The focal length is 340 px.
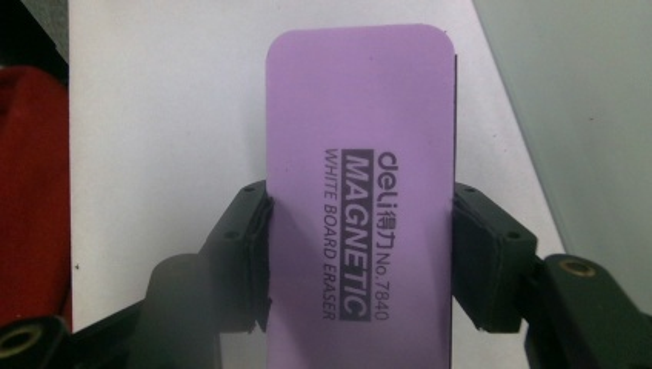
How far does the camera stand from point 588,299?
0.053m

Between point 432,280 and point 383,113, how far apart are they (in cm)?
4.1

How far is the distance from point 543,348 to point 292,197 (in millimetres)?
58

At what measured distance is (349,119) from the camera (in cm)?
8.0

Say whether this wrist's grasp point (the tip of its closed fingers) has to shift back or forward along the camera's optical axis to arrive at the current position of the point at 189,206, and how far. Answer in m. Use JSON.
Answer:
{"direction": "forward", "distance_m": 0.032}

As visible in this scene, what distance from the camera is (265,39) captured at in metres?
0.168

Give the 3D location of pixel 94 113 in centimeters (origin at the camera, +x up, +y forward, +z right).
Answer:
(3.4, 15.7, -10.9)

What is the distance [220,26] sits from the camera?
17.0 centimetres

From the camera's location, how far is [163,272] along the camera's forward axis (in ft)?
0.200

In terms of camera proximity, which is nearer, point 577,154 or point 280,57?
point 280,57

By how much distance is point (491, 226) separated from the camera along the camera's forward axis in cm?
6.8

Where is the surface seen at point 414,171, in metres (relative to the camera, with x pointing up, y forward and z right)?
(0.003, 0.078, 0.021)

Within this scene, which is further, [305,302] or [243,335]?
[243,335]

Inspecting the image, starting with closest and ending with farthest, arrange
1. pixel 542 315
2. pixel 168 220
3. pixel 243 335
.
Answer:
1. pixel 542 315
2. pixel 243 335
3. pixel 168 220

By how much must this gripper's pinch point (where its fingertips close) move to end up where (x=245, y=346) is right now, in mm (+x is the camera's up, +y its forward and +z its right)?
(-51, 5, -37)

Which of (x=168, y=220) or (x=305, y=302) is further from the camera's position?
(x=168, y=220)

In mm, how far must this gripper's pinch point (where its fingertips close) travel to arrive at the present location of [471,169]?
68

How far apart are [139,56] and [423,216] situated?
0.162 metres

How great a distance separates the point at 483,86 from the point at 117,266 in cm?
18.2

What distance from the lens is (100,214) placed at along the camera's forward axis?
5.66 inches

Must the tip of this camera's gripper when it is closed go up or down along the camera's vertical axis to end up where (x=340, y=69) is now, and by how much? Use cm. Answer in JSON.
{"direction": "up", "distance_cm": 3.4}

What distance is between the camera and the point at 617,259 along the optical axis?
120mm

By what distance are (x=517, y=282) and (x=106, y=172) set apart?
16.1 centimetres

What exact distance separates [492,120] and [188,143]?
5.54 inches

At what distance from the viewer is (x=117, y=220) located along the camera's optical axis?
14.3 cm

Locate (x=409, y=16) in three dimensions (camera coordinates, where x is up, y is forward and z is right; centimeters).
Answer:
(8.6, 17.1, 4.3)

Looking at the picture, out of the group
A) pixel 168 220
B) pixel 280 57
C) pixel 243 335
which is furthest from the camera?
pixel 168 220
